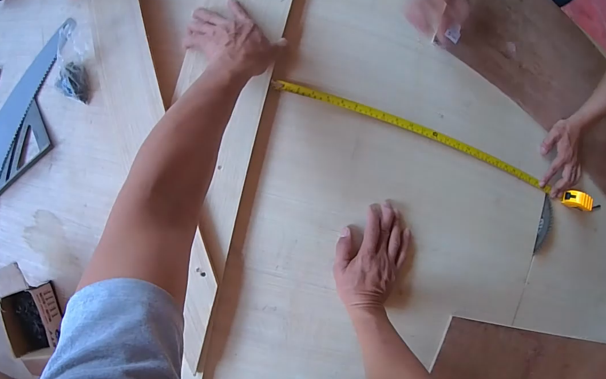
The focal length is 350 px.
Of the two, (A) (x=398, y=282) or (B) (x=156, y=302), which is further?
(A) (x=398, y=282)

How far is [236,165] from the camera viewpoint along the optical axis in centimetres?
55.6

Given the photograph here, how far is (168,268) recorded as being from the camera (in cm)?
25.1

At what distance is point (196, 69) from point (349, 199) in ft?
1.113

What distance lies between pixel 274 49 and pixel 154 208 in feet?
1.074

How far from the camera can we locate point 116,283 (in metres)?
0.216

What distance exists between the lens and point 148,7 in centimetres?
55.1

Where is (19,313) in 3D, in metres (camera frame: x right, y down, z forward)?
(-0.536, 0.217, 0.478)

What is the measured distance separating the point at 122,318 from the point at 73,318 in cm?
4.4

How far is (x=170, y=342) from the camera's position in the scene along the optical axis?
0.212 meters

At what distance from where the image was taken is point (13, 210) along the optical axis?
1.705 feet

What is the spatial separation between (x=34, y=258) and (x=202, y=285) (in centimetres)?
36.0

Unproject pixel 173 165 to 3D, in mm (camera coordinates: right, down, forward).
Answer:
(-123, -25, 323)

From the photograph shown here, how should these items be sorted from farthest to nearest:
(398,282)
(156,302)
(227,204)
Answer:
(398,282), (227,204), (156,302)

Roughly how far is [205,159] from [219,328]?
1.117ft

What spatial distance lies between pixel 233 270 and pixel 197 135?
28.8 centimetres

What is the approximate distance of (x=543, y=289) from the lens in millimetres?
651

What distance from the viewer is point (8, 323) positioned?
1.511ft

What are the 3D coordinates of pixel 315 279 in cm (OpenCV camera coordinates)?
(2.3, 15.4, 59.2)

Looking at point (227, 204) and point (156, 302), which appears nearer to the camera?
point (156, 302)

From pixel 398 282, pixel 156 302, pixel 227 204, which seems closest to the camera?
pixel 156 302

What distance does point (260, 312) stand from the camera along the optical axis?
579mm
